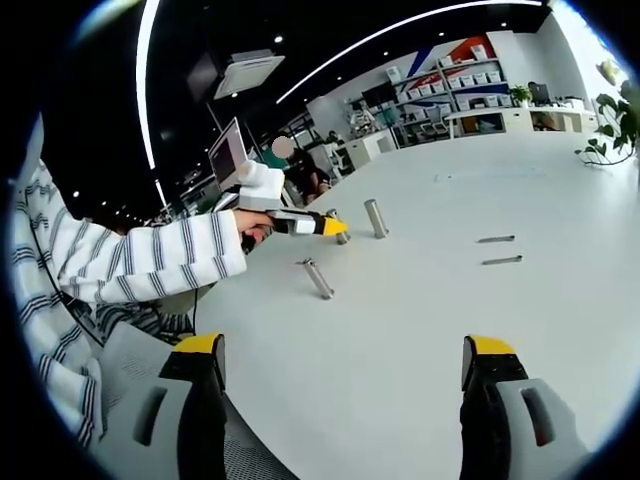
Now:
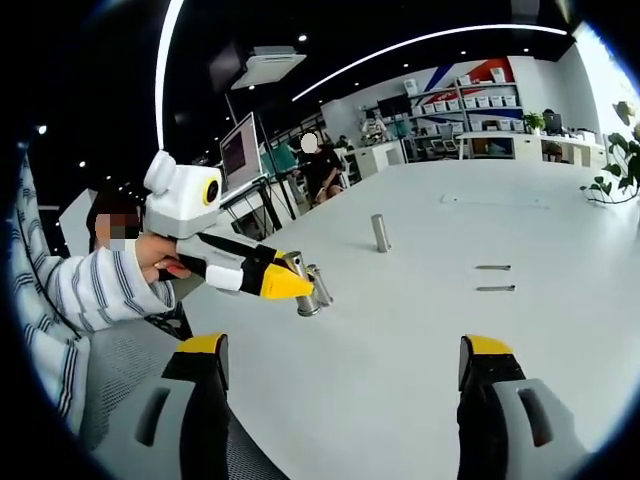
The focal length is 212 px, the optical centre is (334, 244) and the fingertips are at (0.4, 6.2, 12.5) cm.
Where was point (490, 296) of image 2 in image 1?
[496, 269]
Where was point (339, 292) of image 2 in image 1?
[339, 284]
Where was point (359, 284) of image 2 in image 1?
[358, 273]
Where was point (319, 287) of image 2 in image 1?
[318, 280]
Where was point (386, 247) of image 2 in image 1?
[384, 232]
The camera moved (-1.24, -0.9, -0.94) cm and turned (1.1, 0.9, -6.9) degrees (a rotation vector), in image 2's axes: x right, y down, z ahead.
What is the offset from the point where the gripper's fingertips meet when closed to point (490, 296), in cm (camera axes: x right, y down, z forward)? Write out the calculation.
In image 1: (496, 269)
Lens distortion: too large to triangulate
Estimated depth ~ 19.4 cm
Right of the camera ~ 18.4 cm
Down from the camera ~ 6.0 cm
From the fingertips = (right, down, depth) - fingertips = (18.4, 6.0, 19.4) - (0.4, 6.2, 12.5) = (18.0, -0.2, 6.9) cm
Is that point where the fingertips would close? no
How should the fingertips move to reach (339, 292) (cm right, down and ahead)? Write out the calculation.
In image 1: (339, 284)
Lens distortion: small
Corrected for the turn = (339, 284) rotated by (-1.1, -0.9, 6.9) degrees = (331, 288)
Parallax in x = 331 - 339 = -8 px, too small to triangulate
Estimated depth ~ 30.1 cm
Right of the camera = (x - centre x) * depth / focal length = (339 - 334) * 30.1 / 212 = 0.7 cm
Down from the camera = (y - centre y) * depth / focal length = (292 - 244) * 30.1 / 212 = 6.8 cm
From the fingertips = (right, down, depth) - fingertips = (0.7, 6.8, 30.1) - (0.4, 6.2, 12.5) = (0.3, 0.6, 17.6) cm
Is that point where the fingertips would close? no
